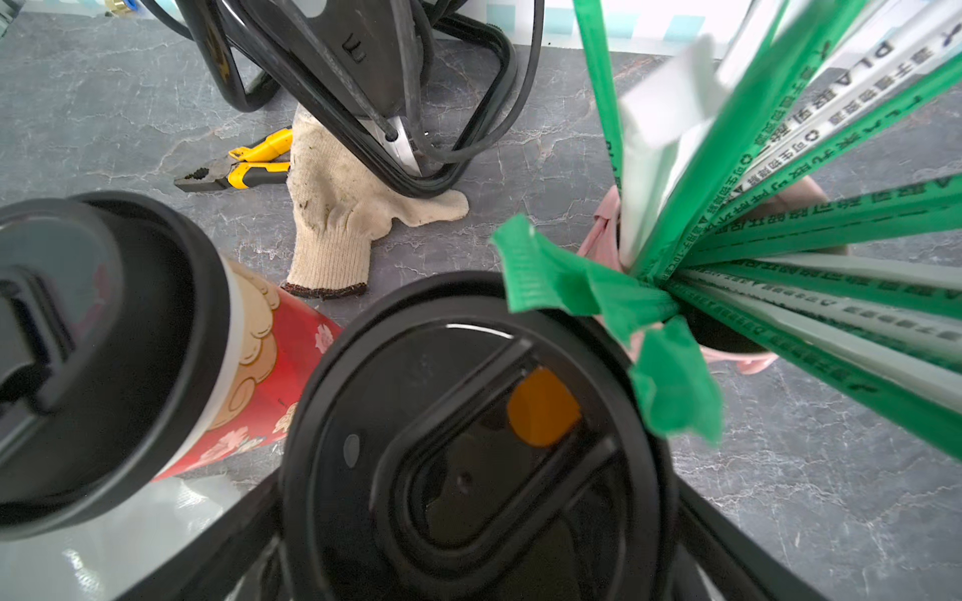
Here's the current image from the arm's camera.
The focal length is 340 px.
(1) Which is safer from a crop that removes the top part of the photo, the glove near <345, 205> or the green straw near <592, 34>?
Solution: The glove.
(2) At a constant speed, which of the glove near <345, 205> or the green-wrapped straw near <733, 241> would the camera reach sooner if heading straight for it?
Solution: The green-wrapped straw.
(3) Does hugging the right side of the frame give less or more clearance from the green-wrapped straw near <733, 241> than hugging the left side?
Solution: Less.
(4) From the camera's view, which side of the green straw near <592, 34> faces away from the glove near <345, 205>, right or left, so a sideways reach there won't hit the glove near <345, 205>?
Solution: Right.
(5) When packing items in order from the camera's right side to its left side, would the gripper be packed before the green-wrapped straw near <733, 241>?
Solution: No.
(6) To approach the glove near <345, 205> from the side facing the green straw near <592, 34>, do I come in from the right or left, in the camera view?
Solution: Right.
